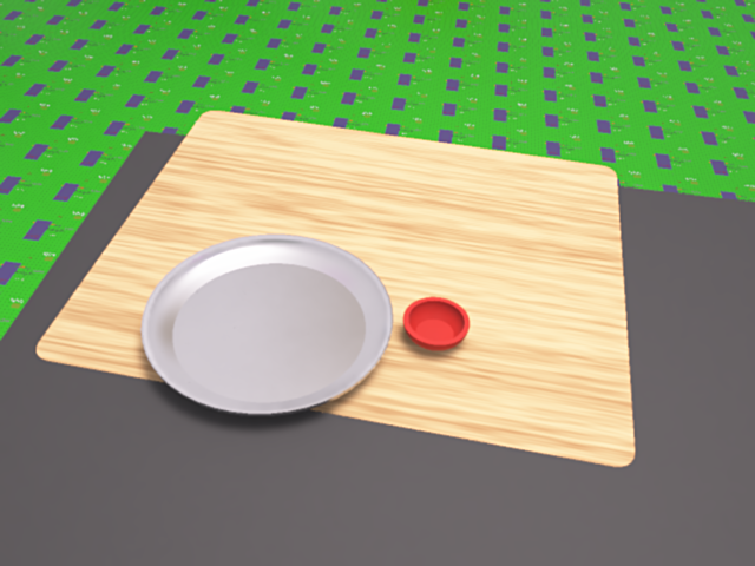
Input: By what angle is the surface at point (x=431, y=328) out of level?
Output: 0°.
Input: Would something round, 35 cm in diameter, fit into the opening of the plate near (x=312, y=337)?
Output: No.
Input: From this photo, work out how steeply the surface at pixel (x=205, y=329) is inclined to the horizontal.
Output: 0°.
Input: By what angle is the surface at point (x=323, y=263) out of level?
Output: 22°.
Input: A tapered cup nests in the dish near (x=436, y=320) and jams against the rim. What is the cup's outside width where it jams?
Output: 5 cm.
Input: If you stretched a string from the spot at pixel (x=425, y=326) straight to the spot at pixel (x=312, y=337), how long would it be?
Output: 10 cm.
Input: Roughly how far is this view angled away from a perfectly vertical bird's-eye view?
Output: 47°.
